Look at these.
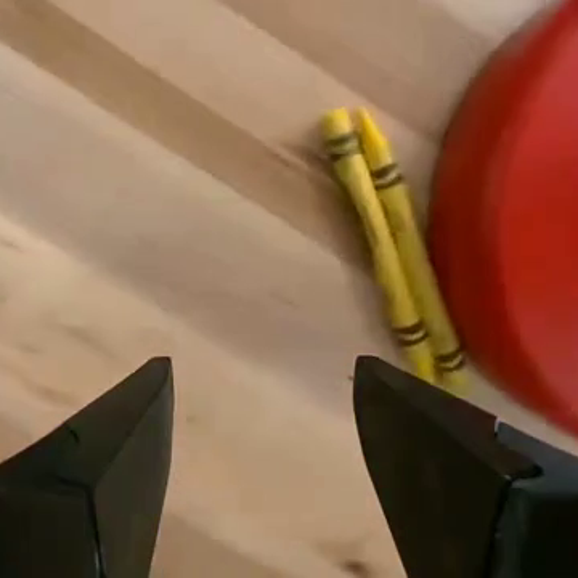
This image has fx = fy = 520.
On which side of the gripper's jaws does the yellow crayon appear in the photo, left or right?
right
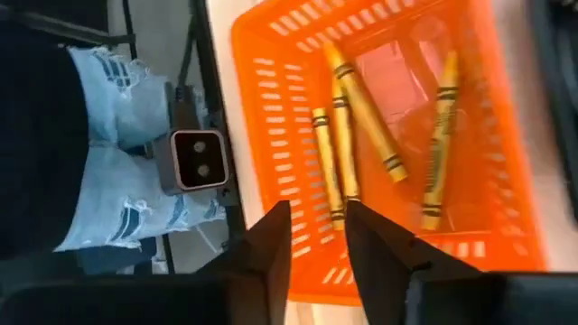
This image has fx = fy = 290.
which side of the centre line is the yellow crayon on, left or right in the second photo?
right
